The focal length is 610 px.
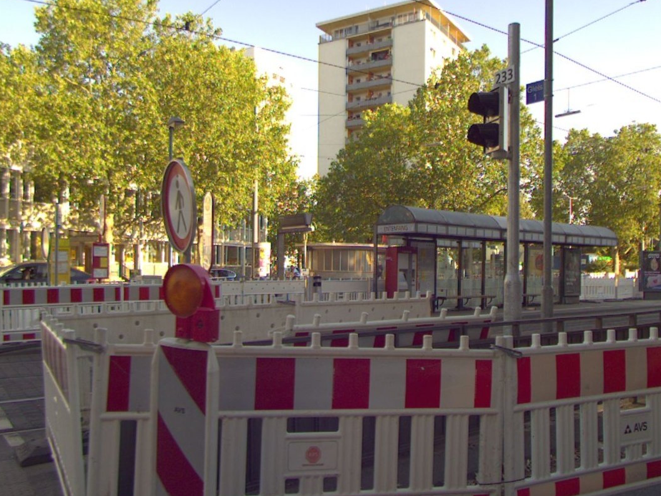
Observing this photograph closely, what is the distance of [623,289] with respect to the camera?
29.1 metres

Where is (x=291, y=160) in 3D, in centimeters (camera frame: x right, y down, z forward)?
(-284, -614, 4479)

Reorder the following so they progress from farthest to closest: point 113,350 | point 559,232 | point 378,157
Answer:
point 378,157 → point 559,232 → point 113,350

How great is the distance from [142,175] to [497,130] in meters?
30.0

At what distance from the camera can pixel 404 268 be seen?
59.5 ft

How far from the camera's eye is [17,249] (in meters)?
39.3

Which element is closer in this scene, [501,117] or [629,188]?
[501,117]

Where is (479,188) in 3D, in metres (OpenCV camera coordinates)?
(12.22, -4.69, 50.85)

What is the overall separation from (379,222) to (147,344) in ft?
43.1

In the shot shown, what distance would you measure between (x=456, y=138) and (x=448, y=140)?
2.55 feet

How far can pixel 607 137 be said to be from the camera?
2746 inches

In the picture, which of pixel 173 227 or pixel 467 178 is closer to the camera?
pixel 173 227

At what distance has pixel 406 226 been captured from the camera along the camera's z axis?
1696 cm

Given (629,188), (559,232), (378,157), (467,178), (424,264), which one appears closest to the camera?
(424,264)

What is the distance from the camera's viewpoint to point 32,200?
40.5 m

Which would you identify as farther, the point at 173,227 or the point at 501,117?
the point at 501,117

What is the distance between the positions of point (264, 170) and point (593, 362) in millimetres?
40125

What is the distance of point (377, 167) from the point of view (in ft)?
179

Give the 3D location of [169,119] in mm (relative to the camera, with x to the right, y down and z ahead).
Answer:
(-3520, -2694, 13407)

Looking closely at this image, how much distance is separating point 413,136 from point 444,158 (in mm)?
7078

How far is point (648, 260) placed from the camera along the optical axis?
29475mm

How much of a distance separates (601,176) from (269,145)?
4362 centimetres

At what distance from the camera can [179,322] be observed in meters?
2.37
